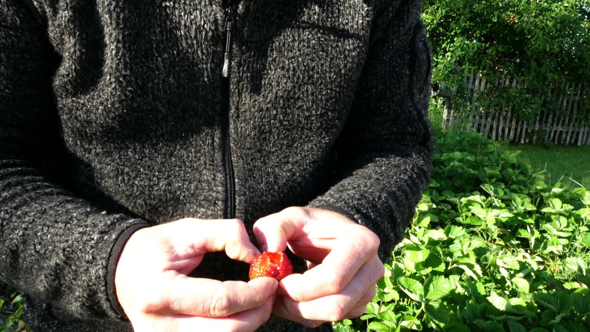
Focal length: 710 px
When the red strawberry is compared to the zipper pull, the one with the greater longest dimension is the zipper pull.
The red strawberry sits 561 millimetres from the camera.
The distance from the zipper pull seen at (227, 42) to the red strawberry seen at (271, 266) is 189 millimetres.
